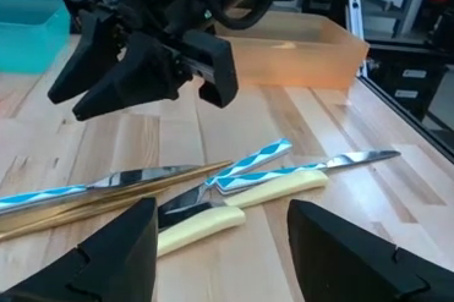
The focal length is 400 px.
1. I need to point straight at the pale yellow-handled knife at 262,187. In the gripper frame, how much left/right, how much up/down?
0.053 metres to the right; 0.091 metres down.
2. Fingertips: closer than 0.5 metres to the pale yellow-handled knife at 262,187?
Yes.
